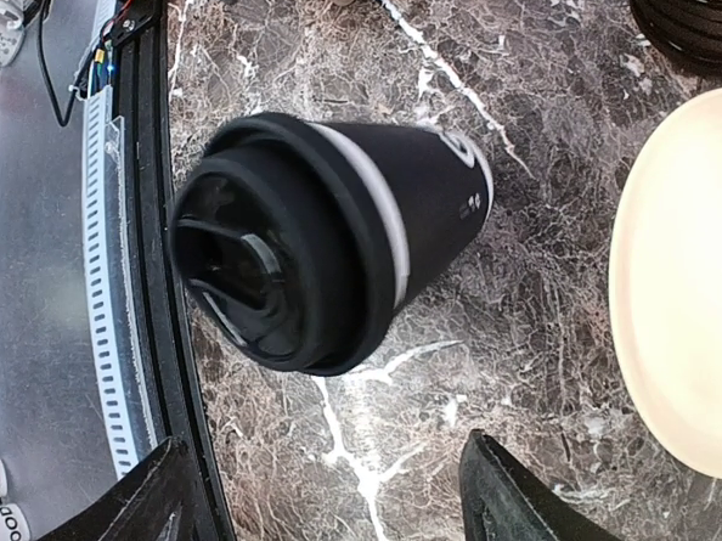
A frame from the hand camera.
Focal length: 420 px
Does the lid at <669, 246> lie within pixel columns 0 to width / 2? -> No
If the lid at <669, 246> were slid straight up to the top edge of the photo, would it still be in the left half? -> No
